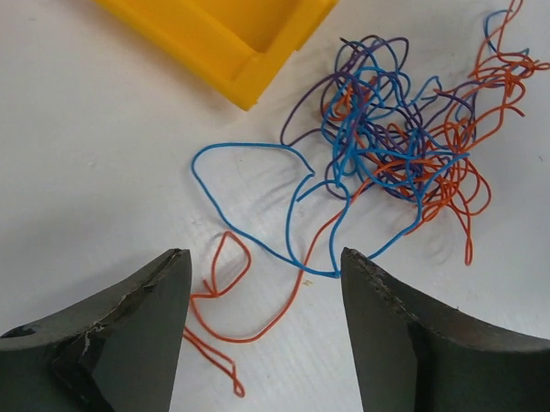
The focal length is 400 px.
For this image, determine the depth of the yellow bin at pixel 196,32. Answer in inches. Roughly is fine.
8 in

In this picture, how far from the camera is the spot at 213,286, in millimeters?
221 mm

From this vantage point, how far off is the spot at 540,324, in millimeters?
296 mm

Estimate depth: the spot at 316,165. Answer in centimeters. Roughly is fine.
25 cm

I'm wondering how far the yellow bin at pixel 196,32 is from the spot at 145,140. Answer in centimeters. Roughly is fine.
7 cm

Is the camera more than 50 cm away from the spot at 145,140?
No

